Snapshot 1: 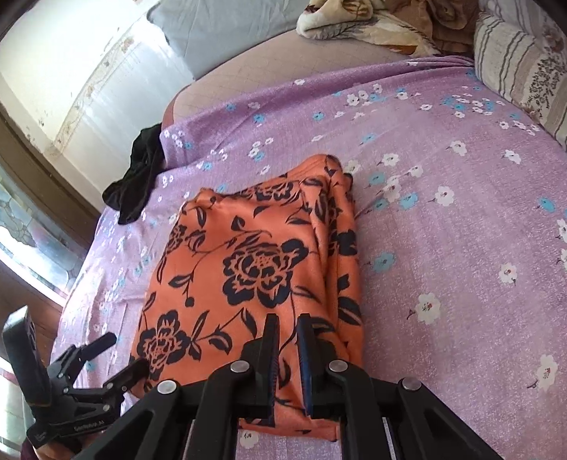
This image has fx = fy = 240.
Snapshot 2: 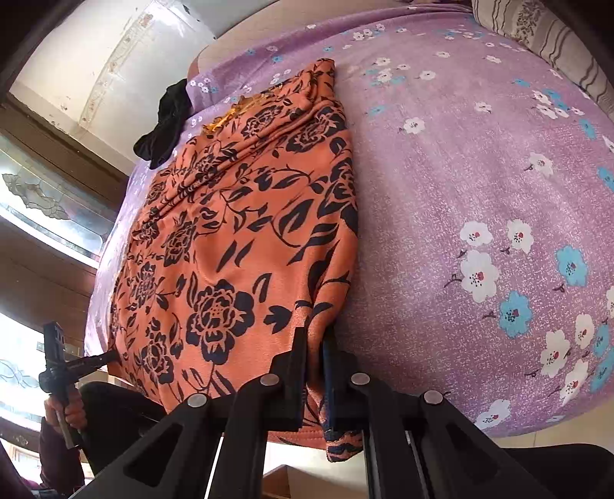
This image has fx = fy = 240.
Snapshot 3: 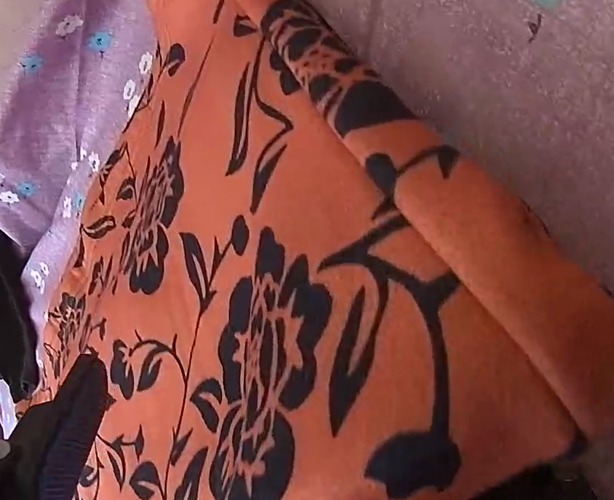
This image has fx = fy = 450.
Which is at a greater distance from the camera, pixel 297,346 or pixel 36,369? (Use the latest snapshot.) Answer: pixel 36,369
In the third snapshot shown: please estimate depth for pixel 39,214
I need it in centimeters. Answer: 48.3
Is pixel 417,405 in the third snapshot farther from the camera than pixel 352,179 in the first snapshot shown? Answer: no
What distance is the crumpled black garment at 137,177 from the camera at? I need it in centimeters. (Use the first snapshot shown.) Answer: 61.0
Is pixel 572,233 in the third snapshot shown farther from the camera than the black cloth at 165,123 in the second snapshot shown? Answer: no
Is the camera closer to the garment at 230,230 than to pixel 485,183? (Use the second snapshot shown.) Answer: no
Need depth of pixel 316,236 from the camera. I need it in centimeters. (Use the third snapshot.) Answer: 10.0
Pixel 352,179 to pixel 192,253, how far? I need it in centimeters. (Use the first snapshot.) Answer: 19.1
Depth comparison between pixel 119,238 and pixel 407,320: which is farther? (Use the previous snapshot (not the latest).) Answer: pixel 119,238
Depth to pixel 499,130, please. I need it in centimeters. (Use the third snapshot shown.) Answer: 9.8
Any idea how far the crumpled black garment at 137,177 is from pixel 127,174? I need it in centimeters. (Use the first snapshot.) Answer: 18.4
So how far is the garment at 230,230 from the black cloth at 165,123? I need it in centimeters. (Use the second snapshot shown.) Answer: 69.6
